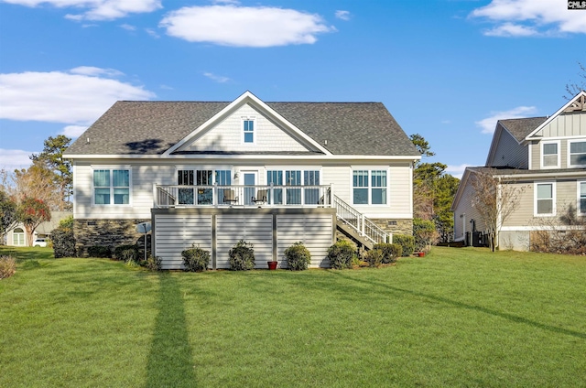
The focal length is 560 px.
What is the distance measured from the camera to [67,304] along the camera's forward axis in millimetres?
12859

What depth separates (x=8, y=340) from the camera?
32.6ft

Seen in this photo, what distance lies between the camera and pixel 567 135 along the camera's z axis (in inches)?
1066

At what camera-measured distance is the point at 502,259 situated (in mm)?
22547

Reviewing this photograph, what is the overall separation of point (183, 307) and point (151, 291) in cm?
233

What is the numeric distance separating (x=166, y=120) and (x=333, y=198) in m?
10.2

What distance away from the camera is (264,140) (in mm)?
23906

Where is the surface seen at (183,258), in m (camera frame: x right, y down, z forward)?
(-3.77, 2.22, 19.28)

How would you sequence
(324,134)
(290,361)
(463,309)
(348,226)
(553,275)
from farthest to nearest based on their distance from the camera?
1. (324,134)
2. (348,226)
3. (553,275)
4. (463,309)
5. (290,361)

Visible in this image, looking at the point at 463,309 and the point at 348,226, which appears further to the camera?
the point at 348,226

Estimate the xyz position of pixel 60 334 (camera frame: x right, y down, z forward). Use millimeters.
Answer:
(-4255, 2577, 10266)

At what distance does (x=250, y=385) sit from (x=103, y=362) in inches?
101

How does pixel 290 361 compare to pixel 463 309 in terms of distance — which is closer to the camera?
pixel 290 361

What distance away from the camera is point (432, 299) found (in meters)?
13.2

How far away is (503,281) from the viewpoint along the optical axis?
16.1m

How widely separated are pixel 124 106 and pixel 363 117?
39.4 feet

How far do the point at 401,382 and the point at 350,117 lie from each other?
2125cm

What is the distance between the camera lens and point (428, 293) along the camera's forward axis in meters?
14.0

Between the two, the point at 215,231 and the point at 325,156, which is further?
the point at 325,156

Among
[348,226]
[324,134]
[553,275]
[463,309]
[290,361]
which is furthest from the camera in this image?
[324,134]

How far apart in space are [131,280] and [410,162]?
43.8 feet

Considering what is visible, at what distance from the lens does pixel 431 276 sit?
660 inches

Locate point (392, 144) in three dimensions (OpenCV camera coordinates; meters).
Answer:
(4.41, -2.22, 24.88)
